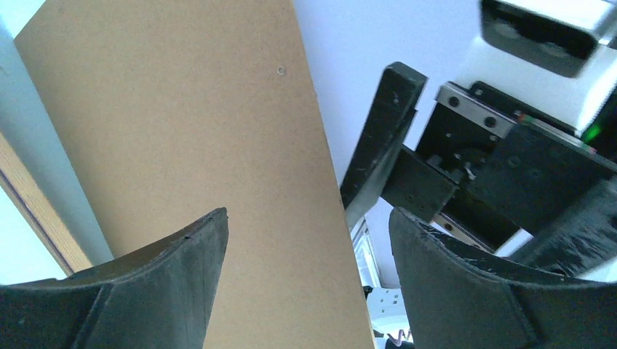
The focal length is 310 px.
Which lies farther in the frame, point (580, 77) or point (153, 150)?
point (153, 150)

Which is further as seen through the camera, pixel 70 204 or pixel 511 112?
pixel 70 204

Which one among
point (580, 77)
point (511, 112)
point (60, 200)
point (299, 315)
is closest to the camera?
point (580, 77)

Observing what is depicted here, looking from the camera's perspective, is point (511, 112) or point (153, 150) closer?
point (511, 112)

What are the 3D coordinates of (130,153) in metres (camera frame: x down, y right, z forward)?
(-0.017, -0.141, 0.243)

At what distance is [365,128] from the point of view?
0.174 metres

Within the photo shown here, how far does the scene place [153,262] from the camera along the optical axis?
83mm

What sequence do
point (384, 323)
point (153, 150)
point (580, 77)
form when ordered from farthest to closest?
point (384, 323) > point (153, 150) > point (580, 77)

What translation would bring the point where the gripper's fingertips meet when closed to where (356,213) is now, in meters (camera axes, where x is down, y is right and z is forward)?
(0.005, 0.030, 0.046)

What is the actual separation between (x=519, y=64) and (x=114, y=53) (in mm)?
239

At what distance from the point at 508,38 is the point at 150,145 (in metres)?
0.222

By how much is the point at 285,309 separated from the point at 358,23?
0.607m

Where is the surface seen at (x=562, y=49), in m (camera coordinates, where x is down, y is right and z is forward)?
(-0.046, 0.091, 0.113)

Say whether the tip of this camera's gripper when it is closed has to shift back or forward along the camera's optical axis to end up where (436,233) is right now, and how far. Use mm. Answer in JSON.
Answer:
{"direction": "back", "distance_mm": 42}

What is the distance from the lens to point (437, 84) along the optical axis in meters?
0.636

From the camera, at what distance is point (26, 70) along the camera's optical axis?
28.6cm

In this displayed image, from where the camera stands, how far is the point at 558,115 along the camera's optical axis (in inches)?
5.32

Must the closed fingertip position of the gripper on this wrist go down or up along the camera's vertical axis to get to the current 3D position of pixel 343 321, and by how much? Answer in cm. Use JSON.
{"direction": "down", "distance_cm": 6.9}

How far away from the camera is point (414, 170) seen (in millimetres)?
192

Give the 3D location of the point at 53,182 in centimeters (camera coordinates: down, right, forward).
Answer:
(0.8, -24.7, 29.8)

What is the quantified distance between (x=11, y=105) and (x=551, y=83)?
396mm

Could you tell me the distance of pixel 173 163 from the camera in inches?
8.52

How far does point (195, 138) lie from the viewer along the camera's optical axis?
0.194 meters

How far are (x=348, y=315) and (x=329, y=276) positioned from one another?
0.027 m

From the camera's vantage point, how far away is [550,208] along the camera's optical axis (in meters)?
0.141

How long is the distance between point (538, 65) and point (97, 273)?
173 millimetres

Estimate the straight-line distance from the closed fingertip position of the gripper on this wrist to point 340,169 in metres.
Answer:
0.686
